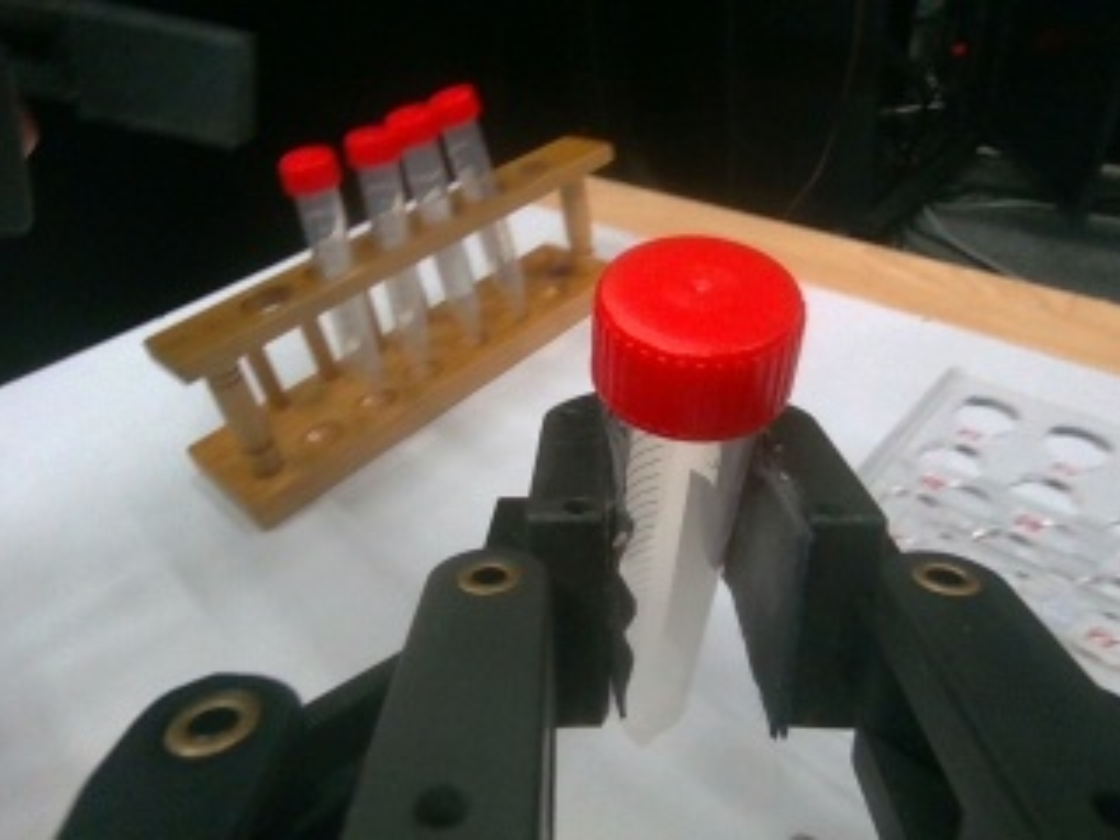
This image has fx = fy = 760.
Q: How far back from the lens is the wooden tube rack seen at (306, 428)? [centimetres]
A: around 35.4 centimetres
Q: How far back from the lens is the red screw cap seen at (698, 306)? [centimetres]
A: around 6.1 centimetres
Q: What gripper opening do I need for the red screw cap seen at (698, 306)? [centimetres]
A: around 1.7 centimetres
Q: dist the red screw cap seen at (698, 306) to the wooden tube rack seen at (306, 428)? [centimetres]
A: around 32.6 centimetres
